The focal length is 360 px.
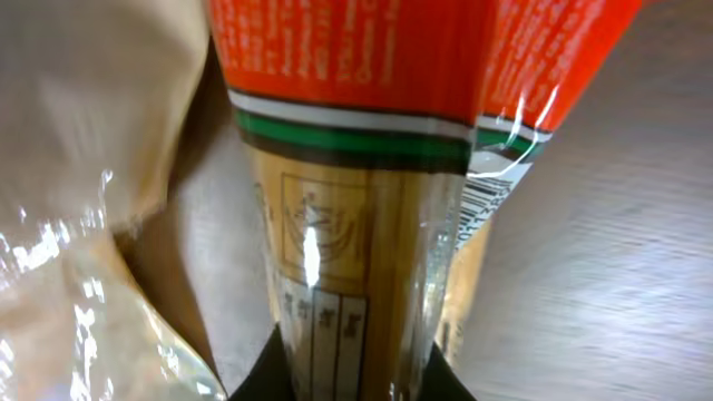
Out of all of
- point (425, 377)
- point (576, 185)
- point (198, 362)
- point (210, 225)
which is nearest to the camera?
point (425, 377)

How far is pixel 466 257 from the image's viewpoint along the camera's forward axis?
111 mm

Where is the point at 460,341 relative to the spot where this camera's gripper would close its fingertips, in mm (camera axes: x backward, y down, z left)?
(-31, 15, -37)

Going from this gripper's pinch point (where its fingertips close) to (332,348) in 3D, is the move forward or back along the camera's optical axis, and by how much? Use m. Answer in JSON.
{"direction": "back", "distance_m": 0.035}

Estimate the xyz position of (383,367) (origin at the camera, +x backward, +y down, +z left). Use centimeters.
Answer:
(-6.1, 2.8, -0.4)

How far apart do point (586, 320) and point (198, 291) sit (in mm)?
133

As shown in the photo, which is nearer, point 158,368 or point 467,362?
point 467,362

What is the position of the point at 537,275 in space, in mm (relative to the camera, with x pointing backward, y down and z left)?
(-110, 23, -55)

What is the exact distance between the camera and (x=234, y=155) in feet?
0.353

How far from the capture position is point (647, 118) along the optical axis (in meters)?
0.087

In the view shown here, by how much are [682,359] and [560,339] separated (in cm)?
3.7

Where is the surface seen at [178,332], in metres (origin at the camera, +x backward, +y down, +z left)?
(-0.146, 0.053, 0.073)

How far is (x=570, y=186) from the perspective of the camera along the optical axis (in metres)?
0.097

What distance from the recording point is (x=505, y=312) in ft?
0.386

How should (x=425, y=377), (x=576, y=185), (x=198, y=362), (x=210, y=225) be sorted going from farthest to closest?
(x=198, y=362)
(x=210, y=225)
(x=576, y=185)
(x=425, y=377)

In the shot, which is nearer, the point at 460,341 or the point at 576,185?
the point at 576,185

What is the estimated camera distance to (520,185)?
99mm

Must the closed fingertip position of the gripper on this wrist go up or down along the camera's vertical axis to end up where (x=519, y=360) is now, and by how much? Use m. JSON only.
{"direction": "down", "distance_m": 0.022}

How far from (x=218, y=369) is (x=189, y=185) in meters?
0.085

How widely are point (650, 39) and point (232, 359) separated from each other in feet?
0.554

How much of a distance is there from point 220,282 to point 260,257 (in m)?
0.021

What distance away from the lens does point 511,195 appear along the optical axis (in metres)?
0.100

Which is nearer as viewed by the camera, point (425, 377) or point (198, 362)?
point (425, 377)

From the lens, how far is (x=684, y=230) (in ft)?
0.318

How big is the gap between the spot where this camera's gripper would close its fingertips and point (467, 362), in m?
0.058

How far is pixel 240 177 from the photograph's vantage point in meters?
0.111
